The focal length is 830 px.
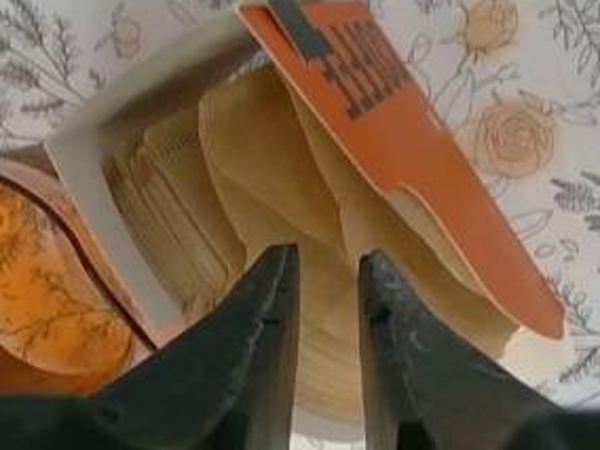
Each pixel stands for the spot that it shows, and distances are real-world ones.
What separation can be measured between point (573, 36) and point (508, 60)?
0.075ft

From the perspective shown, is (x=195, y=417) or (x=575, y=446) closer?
(x=575, y=446)

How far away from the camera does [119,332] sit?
31.7 cm

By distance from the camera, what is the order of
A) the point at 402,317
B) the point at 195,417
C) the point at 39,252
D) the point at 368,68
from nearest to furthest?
1. the point at 195,417
2. the point at 402,317
3. the point at 368,68
4. the point at 39,252

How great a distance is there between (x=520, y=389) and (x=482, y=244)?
0.486ft

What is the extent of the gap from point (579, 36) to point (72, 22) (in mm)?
180

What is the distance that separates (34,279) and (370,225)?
181 millimetres

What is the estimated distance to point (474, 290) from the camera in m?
0.207

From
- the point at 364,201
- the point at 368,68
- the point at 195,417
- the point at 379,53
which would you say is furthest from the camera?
the point at 379,53

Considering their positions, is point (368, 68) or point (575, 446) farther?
point (368, 68)

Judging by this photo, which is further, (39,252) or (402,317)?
(39,252)

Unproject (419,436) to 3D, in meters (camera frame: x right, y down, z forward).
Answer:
(0.010, 0.017, 0.066)

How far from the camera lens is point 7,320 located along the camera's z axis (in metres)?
0.327

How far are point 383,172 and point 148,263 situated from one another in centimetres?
6.0

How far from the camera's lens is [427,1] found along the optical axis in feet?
0.900

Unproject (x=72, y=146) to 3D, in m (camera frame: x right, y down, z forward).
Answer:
(-0.051, -0.018, 0.189)

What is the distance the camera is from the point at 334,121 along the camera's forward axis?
0.178 m

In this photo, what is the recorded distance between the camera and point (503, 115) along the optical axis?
27.8 centimetres

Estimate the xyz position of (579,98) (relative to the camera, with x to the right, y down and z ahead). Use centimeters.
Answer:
(9.5, -4.3, 27.2)

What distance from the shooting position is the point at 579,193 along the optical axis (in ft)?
0.912

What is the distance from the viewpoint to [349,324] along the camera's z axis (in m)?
0.213

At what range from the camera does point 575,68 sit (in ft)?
0.886

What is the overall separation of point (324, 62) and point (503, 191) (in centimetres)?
11.5
